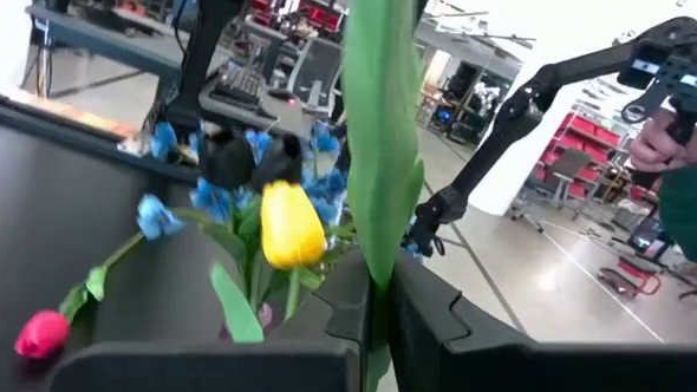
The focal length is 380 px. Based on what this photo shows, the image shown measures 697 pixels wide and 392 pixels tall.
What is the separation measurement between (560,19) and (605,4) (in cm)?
42.7

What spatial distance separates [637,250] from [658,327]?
1.556 meters

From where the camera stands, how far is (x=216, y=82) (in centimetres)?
127.8

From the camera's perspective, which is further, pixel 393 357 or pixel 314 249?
pixel 314 249

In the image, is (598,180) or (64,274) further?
(598,180)

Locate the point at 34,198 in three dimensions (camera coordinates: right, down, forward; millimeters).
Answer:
(-468, 4, 556)

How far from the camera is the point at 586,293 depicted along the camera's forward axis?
379.4cm

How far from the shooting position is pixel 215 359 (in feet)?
0.114

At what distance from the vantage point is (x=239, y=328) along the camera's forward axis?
19.6 centimetres

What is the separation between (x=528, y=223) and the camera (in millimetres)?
5139

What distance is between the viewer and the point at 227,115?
114.3 cm

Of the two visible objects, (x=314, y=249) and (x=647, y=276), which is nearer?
(x=314, y=249)

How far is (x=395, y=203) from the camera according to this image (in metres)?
0.085

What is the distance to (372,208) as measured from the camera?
0.084 m

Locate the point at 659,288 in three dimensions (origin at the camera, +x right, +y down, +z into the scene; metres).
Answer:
(3.567, 1.063, 4.404)

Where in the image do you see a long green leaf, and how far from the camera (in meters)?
[379,157], 0.078 meters

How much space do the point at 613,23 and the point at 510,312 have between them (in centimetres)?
344.7

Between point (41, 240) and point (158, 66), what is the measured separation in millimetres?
715
